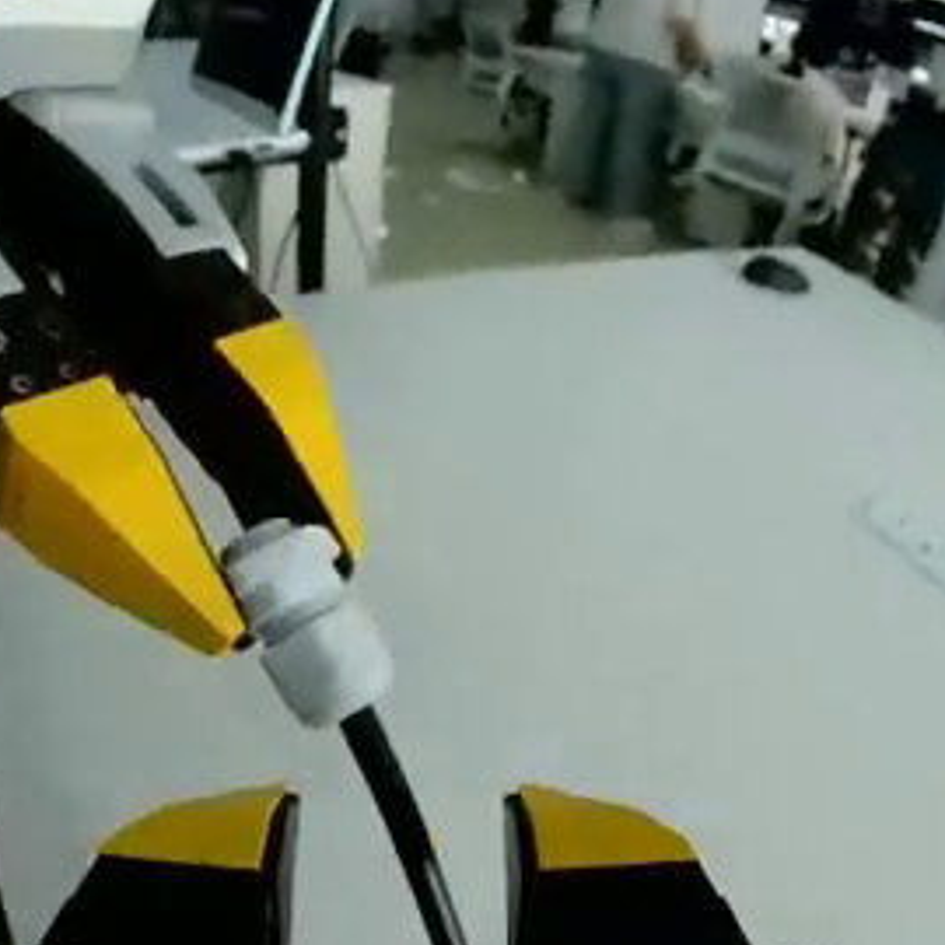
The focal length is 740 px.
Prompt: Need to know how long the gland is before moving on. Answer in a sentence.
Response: I'd say 1.2 inches.

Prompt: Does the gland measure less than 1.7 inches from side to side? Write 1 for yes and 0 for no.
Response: 1

